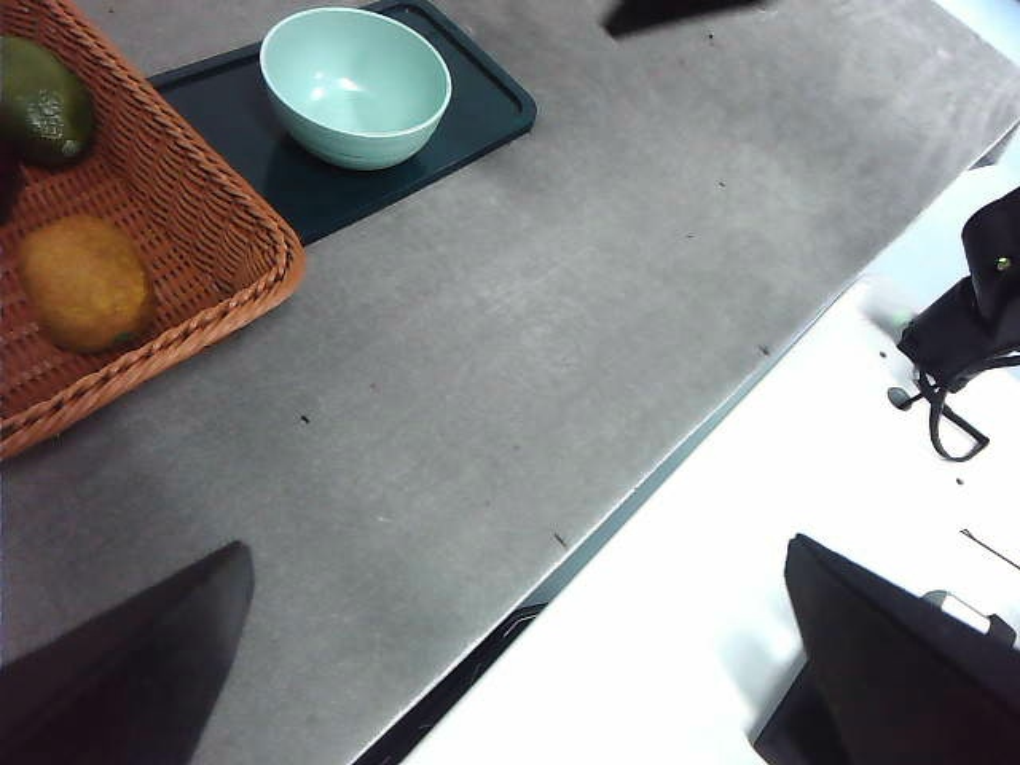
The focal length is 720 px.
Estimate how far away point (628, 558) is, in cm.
41.4
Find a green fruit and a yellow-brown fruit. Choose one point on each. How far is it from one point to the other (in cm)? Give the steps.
Green fruit: at (40, 99), depth ≈ 39.1 cm
Yellow-brown fruit: at (85, 286), depth ≈ 35.0 cm
Gap across the image ≈ 11.8 cm
Depth gap = 39.1 − 35.0 = 4.1 cm
Straight-line distance = √(gap across the image² + depth gap²) = √(11.8² + 4.1²) = 12.5 cm
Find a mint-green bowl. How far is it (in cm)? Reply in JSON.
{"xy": [354, 83], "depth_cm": 52.4}
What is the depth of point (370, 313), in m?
0.451
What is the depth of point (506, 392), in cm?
44.8
